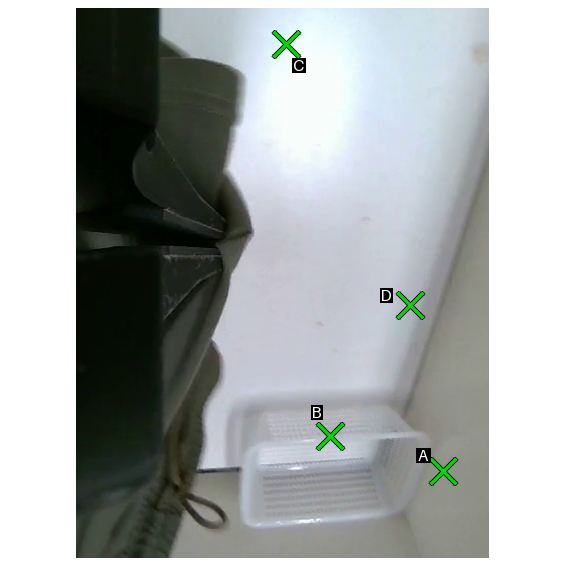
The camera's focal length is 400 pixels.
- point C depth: 47.1cm
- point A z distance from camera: 72.5cm
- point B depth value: 75.7cm
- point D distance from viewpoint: 70.4cm
